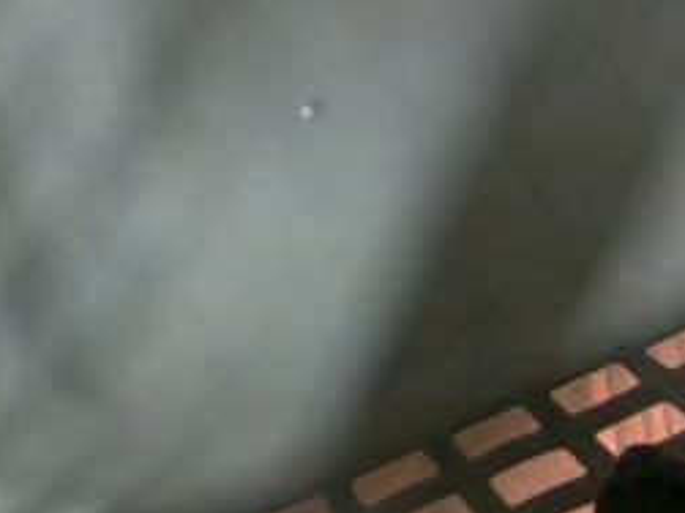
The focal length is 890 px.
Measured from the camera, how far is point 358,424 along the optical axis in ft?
1.024

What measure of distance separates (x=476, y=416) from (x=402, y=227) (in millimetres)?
74

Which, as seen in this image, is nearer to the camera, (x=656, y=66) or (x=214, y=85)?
(x=214, y=85)

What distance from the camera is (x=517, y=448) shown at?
0.307m

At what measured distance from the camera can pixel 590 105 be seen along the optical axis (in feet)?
1.013

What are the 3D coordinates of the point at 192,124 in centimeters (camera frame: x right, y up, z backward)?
(-4.6, 4.0, -26.4)

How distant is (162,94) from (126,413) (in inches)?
4.09

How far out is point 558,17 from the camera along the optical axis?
296mm

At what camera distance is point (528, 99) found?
0.300 m

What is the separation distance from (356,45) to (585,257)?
11.2cm

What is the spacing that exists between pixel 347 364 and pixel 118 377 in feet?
0.251

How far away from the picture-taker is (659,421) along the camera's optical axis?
30.5 centimetres

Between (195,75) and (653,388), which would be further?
(653,388)

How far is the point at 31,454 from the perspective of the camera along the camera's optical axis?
277mm

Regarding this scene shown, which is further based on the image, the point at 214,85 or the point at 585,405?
the point at 585,405

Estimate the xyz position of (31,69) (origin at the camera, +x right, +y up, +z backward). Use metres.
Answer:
(-0.090, 0.054, -0.243)

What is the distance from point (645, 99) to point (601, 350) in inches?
3.45

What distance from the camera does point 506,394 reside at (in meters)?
0.328

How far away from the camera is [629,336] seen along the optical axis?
33.7 centimetres

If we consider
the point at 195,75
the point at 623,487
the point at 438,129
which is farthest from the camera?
the point at 438,129

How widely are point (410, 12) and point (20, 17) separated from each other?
0.391ft

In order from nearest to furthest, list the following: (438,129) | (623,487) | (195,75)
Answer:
(623,487) → (195,75) → (438,129)

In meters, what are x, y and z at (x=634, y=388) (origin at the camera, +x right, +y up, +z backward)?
(0.093, -0.043, -0.321)
